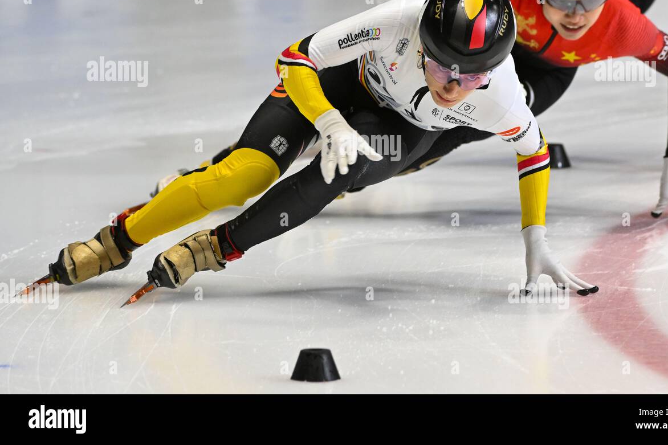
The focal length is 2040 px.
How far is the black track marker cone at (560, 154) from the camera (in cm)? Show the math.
Endpoints: (559, 143), (559, 169)
Physical size ≈ 13.0 cm
Apparent size = 169 − 143 = 26 px
Depth = focal length × physical size / apparent size = 2040 × 13.0 / 26 = 1020.0 cm
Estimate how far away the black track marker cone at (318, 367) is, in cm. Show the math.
Endpoints: (290, 375), (340, 375)
Physical size ≈ 12.7 cm
Apparent size = 340 − 290 = 50 px
Depth = focal length × physical size / apparent size = 2040 × 12.7 / 50 = 518.2 cm
